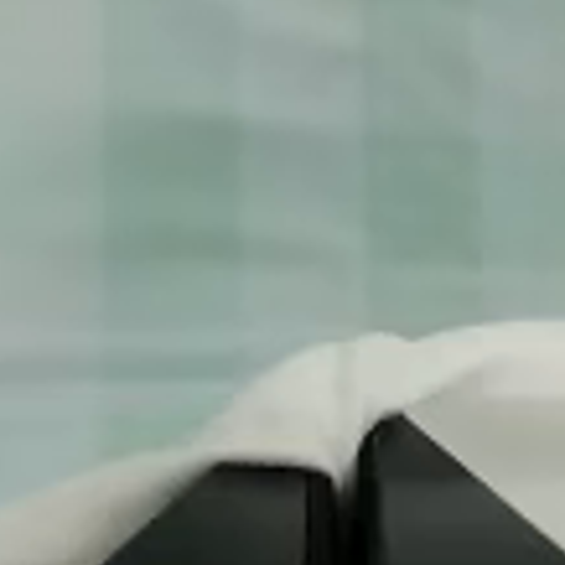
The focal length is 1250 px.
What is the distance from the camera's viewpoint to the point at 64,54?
0.319 m

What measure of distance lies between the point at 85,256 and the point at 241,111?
2.31 inches

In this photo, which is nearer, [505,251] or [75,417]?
[75,417]

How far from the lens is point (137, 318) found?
0.319 metres

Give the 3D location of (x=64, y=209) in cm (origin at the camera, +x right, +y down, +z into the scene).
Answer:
(-5.4, -1.8, 31.4)

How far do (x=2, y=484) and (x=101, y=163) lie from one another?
0.083 metres

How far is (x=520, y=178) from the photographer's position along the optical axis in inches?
14.57

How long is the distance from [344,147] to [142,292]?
0.072 metres

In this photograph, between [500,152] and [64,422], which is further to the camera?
[500,152]

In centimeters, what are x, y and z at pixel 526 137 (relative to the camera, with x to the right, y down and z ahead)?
(7.4, -4.4, 37.2)

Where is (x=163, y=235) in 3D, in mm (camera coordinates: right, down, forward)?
(-31, -12, 324)

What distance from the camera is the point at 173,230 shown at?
0.325 m

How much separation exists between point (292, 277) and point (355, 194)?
0.031 meters

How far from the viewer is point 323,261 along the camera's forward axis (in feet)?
1.119

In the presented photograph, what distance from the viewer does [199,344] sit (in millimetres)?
325

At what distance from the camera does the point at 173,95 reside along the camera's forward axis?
329mm

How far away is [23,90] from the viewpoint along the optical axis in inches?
12.34

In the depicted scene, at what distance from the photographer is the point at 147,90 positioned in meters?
0.326

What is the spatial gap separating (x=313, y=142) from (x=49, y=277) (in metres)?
0.083

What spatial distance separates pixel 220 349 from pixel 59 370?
42mm
